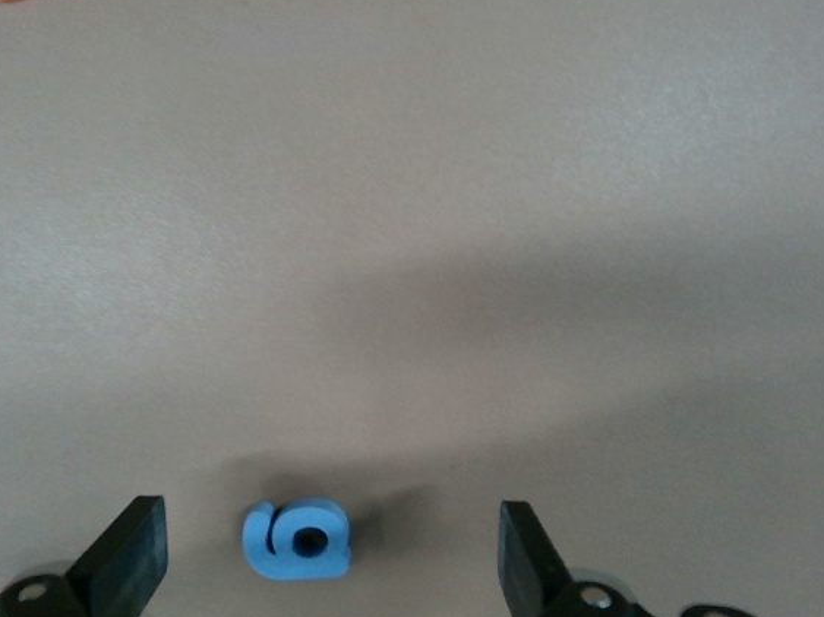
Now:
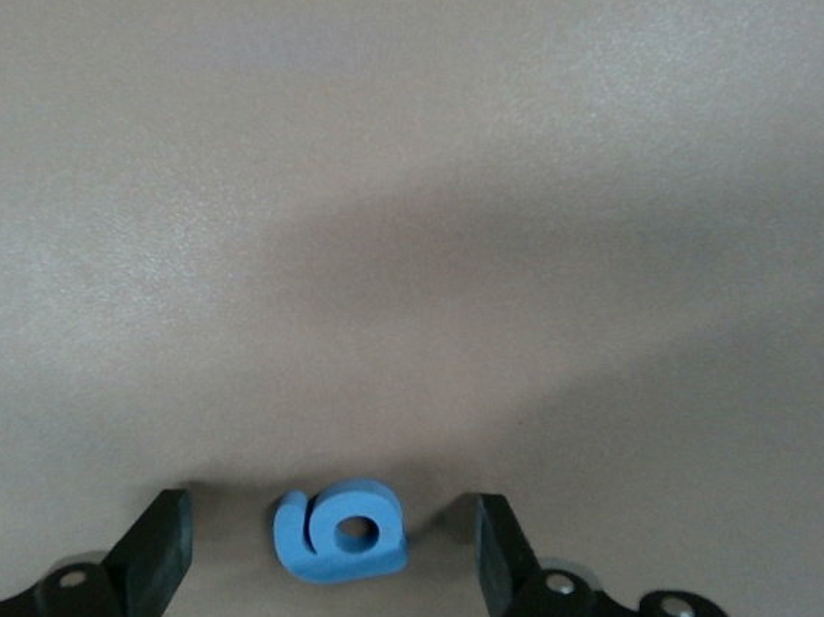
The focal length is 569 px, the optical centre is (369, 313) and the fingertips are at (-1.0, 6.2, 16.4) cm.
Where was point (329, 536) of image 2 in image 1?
[288, 541]
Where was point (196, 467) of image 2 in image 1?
[172, 474]
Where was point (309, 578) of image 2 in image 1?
[270, 574]
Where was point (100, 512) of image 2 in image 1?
[69, 515]
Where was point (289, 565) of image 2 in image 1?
[253, 562]
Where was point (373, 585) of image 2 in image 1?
[320, 586]
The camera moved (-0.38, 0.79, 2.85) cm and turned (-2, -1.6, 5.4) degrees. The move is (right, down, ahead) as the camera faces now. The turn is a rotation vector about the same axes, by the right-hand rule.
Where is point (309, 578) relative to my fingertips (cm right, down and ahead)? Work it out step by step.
Same point in image 1: (270, 574)
Lens distortion: small, but there's too little parallax to triangulate reliably
Estimated depth: about 14.5 cm
Right of the camera = (x - centre x) * depth / focal length = (309 - 369) * 14.5 / 569 = -1.5 cm
Down from the camera = (y - centre y) * depth / focal length = (578 - 313) * 14.5 / 569 = 6.8 cm
From the fingertips = (right, down, depth) - fingertips = (-1.5, 6.8, 14.5) - (-1.0, 6.2, 16.4) = (-0.5, 0.6, -1.9) cm
Is that point where the fingertips would close? yes
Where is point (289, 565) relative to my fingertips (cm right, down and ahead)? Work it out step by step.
Same point in image 1: (253, 562)
Lens distortion: small, but there's too little parallax to triangulate reliably
Estimated depth: about 14.4 cm
Right of the camera = (x - centre x) * depth / focal length = (289 - 369) * 14.4 / 569 = -2.0 cm
Down from the camera = (y - centre y) * depth / focal length = (565 - 313) * 14.4 / 569 = 6.4 cm
From the fingertips = (right, down, depth) - fingertips = (-2.0, 6.4, 14.4) - (-1.0, 6.2, 16.4) = (-1.0, 0.2, -2.0) cm
Is that point where the fingertips would close? yes
